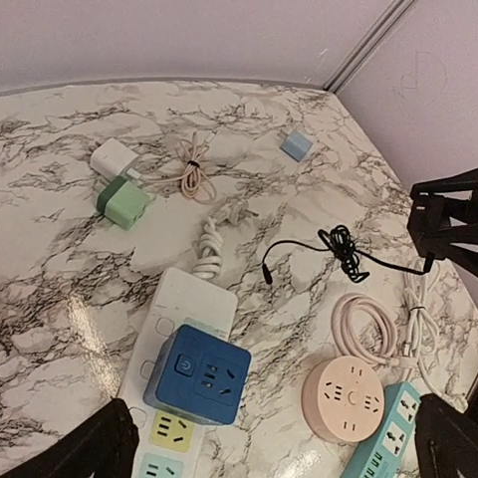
Cropping away the upper part of the picture bit by bit, which of the white power strip seen at <170, 440> or the power button seen at <183, 367> is the last to remain? Answer: The white power strip
Rejecting the object shown lower in the frame, which of the power button seen at <183, 367> or the white power strip seen at <170, 440> would be chosen? Answer: The power button
On which side of the white power strip seen at <170, 440>, right or left as the camera sees it, should a brace go so it doesn't tip when the gripper pushes it sideways? Answer: Left
